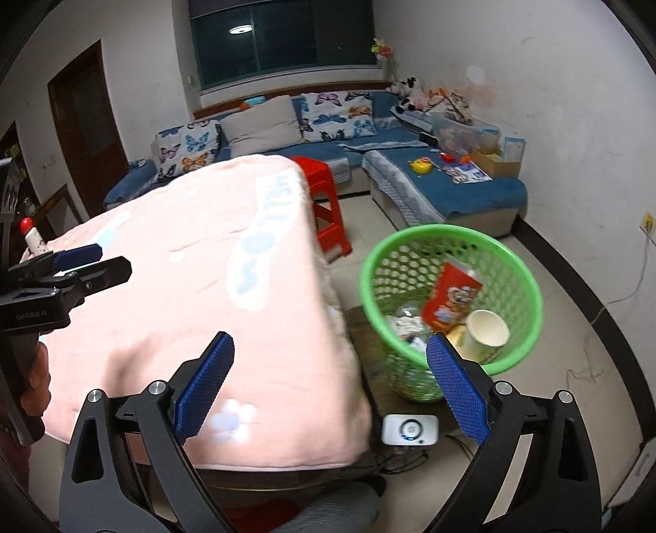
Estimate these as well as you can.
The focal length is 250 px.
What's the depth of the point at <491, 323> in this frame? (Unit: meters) It's 0.324 m away.
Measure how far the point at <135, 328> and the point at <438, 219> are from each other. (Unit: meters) Close to 1.093 m.
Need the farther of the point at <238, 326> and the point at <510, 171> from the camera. The more distant is the point at <510, 171>.
